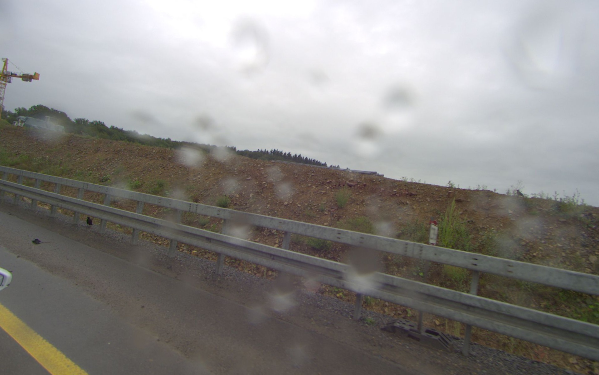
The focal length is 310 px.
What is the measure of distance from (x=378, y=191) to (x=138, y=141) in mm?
19499

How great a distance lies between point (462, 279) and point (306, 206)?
6112 millimetres

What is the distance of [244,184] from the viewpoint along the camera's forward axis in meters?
14.7

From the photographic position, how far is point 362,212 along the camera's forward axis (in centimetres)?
1153

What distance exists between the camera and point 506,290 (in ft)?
24.1

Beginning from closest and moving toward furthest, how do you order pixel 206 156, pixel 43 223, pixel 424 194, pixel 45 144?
1. pixel 43 223
2. pixel 424 194
3. pixel 206 156
4. pixel 45 144

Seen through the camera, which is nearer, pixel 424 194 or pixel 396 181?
pixel 424 194

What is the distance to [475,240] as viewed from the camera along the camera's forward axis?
9.30 meters

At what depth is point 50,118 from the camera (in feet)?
171

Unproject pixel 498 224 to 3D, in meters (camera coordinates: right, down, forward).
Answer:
(6.20, 0.87, 9.65)

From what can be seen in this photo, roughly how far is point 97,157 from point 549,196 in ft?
88.2

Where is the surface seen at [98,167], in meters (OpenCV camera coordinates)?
(-13.69, -1.84, 20.82)

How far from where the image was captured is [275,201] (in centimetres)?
1297

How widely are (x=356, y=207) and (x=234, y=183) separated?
635 centimetres

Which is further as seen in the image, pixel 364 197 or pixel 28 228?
pixel 364 197

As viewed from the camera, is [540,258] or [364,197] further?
[364,197]

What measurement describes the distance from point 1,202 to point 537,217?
17.2 meters

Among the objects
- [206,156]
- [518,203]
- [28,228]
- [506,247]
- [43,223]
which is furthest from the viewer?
[206,156]

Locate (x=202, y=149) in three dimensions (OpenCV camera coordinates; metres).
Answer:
(-6.39, -2.90, 20.06)

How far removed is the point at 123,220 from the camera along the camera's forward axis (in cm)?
653

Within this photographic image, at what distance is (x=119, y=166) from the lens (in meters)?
19.9

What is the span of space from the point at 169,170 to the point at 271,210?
29.7 ft

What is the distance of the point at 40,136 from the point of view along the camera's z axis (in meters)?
31.3
